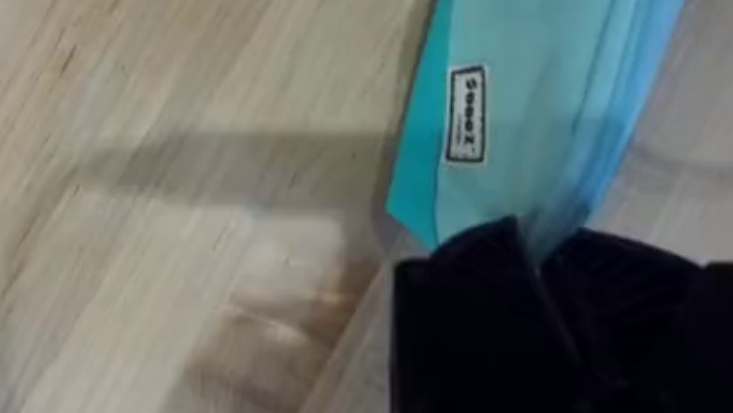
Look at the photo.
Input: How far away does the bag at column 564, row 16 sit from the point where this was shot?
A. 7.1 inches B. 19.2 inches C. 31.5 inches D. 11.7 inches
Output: A
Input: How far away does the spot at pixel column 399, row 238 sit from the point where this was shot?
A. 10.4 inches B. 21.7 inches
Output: A
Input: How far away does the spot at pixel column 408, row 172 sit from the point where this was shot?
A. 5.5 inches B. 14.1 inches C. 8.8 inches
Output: C
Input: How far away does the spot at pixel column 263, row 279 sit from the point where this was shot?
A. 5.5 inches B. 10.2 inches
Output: B
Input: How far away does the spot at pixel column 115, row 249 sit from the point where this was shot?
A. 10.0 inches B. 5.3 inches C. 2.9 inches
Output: A
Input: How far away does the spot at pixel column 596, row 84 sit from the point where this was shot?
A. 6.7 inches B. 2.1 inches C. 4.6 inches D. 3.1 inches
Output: A
